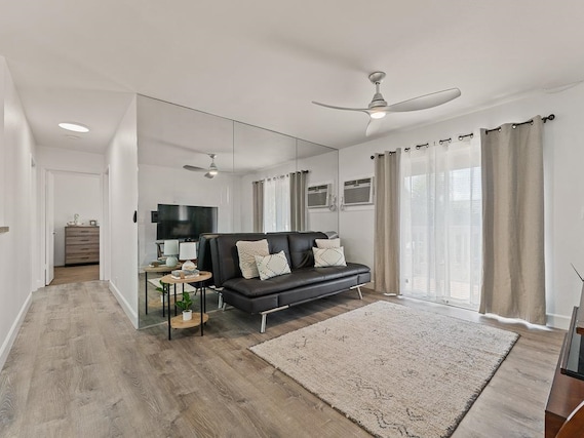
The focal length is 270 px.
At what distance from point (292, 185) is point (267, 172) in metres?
0.49

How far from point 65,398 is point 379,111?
318cm

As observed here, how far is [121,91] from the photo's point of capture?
2915 mm

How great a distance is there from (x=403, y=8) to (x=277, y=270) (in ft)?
8.82

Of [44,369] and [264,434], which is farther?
[44,369]

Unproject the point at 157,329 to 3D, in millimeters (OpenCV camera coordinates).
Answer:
(-1428, 1186, 2932)

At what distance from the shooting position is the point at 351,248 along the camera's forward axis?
4856 mm

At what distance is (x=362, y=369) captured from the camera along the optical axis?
2.04 m

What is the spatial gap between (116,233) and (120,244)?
1.17 ft

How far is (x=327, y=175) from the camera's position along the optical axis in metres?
4.99

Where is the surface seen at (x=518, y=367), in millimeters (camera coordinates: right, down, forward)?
(1762, 1154, 1983)

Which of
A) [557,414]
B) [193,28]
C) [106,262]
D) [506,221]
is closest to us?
[557,414]

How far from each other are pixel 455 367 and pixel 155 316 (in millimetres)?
3081

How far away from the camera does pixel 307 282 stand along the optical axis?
10.4 feet

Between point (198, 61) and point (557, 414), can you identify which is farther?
point (198, 61)

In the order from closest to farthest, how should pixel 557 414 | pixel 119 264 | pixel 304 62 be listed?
pixel 557 414
pixel 304 62
pixel 119 264

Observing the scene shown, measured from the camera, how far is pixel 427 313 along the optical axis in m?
3.21

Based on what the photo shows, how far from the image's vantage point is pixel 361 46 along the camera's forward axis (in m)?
2.07

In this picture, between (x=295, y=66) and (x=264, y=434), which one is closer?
(x=264, y=434)

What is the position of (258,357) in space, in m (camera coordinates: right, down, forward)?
(-0.28, 1.18, 2.29)

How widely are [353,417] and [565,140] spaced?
11.1 feet

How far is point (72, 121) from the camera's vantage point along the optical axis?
374 cm

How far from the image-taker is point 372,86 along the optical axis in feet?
8.84
